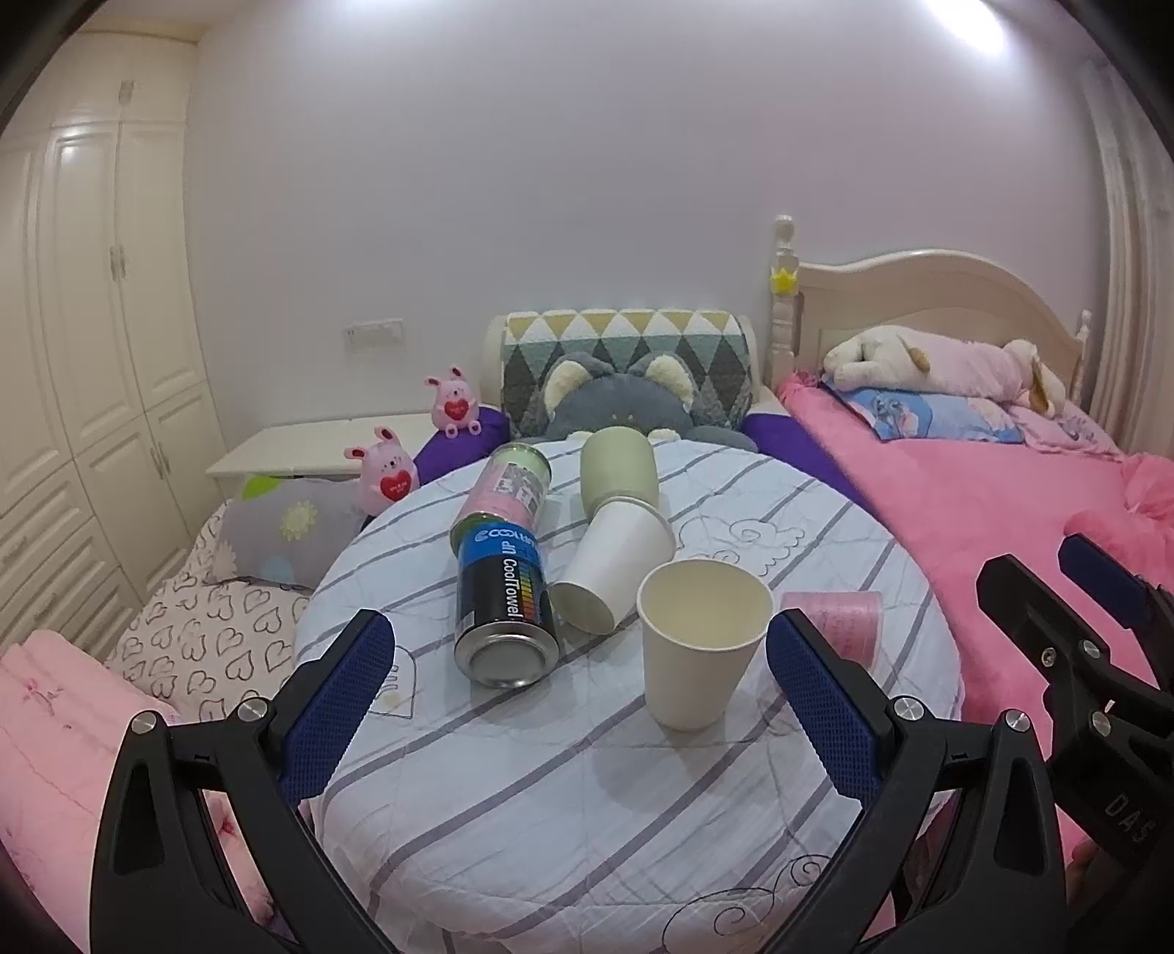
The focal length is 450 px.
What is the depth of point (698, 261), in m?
1.140
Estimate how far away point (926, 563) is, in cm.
54.7
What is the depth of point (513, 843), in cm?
17.4
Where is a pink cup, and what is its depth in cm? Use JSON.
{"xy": [845, 617], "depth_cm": 22.9}
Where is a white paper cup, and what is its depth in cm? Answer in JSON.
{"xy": [706, 614], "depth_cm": 24.4}
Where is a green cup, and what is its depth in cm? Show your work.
Location: (617, 461)
Opposite edges: (580, 476), (655, 463)
Size in the image = sqrt((655 - 580)^2 + (476 - 463)^2) = 76 px
Actual size: about 7.1 cm
Depth = focal length * actual size / size in the image = 450 * 7.1 / 76 = 42.0 cm
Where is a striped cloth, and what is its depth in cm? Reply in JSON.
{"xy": [536, 820], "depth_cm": 18.6}
